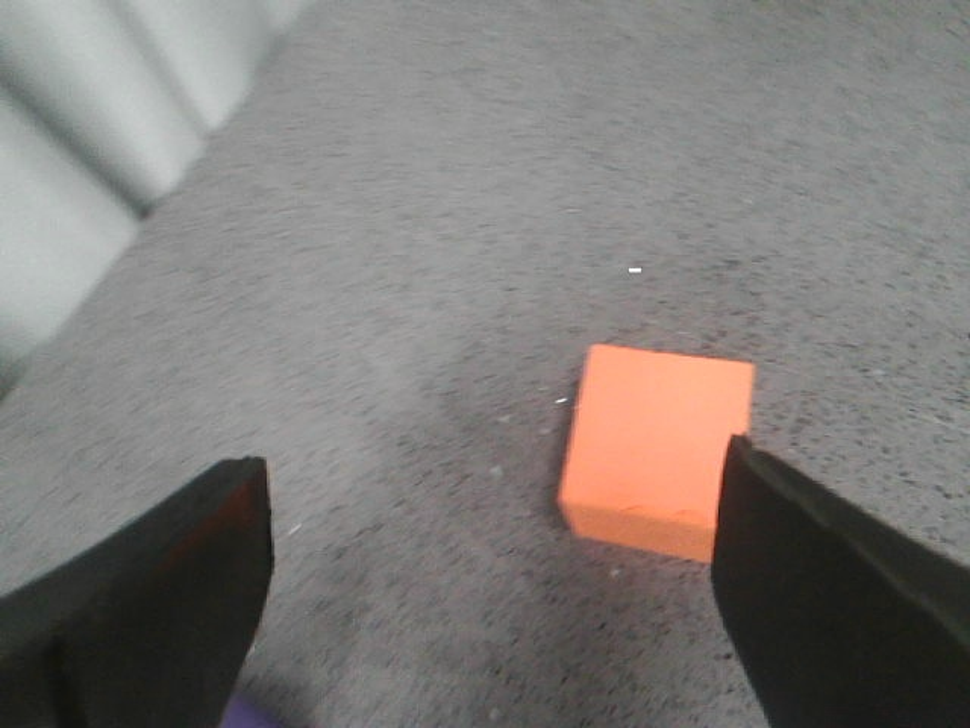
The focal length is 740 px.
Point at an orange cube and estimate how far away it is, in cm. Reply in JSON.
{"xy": [658, 416], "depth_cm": 27.1}
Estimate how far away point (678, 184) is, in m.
0.39
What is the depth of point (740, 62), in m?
0.42
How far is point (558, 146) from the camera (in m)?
0.42
